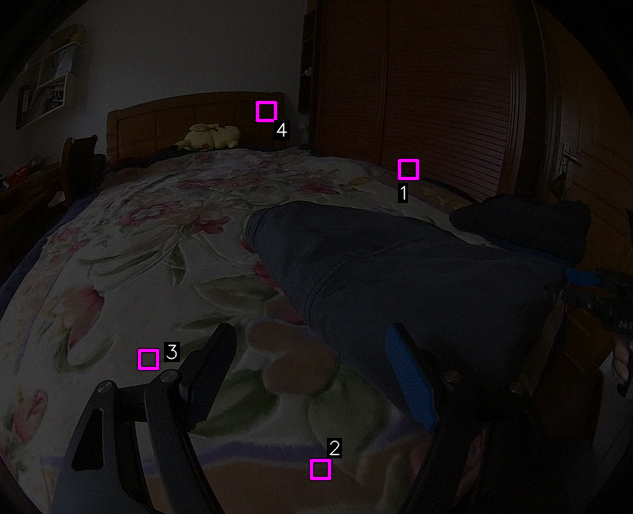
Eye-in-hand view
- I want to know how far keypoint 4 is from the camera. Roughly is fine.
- Approximately 1.62 m
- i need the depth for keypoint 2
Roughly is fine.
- Approximately 0.13 m
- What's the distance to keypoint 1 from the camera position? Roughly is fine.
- Approximately 0.97 m
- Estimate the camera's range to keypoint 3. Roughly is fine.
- Approximately 0.20 m
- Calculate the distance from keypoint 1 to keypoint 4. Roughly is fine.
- Approximately 1.28 m
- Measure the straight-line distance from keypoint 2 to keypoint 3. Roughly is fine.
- Approximately 0.20 m
